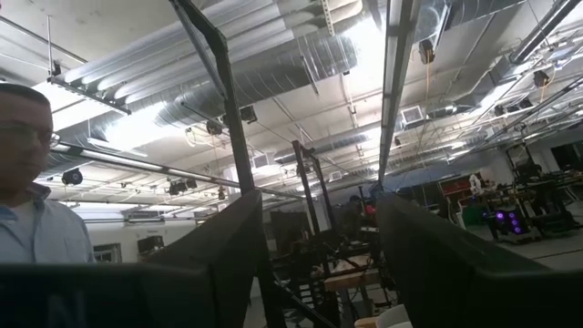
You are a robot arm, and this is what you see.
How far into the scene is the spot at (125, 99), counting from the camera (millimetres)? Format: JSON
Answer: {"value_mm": 2568}
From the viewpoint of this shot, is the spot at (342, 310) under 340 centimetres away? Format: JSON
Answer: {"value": true}
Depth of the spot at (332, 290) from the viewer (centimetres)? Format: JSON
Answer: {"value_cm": 207}
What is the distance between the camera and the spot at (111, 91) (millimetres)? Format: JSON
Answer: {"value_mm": 2431}
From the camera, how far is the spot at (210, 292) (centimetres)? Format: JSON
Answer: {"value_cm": 6}
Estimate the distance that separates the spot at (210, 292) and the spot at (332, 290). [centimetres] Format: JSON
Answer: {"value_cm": 220}
